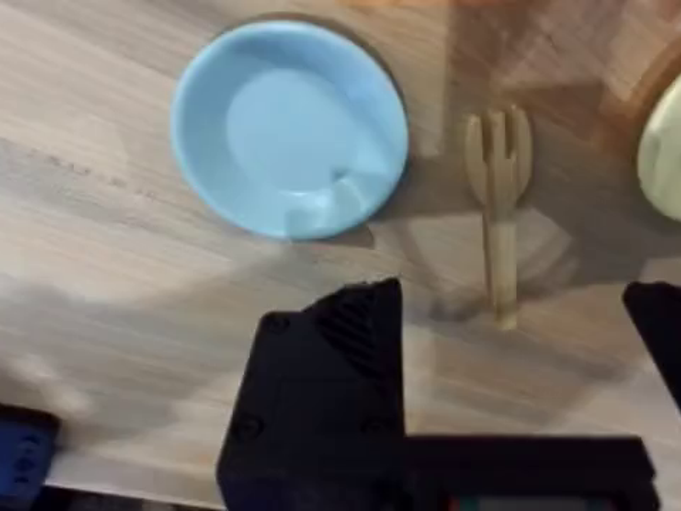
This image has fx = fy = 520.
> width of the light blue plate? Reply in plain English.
78 mm
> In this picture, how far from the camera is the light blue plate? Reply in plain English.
That's 184 mm.
